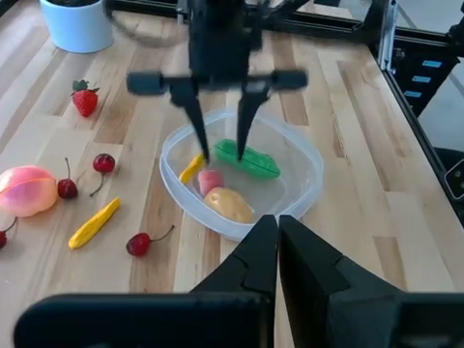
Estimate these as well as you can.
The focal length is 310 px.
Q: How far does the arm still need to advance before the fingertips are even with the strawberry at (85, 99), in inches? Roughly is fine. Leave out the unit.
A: 13
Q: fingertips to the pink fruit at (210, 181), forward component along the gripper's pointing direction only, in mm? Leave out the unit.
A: 253
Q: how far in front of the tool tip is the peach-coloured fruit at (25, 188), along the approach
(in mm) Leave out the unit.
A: 187
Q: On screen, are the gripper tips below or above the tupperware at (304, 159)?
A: Below
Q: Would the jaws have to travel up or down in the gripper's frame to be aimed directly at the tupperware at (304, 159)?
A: down
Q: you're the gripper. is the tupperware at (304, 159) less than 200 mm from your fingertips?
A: No
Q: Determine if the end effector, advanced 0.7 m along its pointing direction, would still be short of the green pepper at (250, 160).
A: No
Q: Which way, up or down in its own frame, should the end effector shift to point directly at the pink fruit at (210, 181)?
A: down
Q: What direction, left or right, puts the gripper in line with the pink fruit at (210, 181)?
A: left
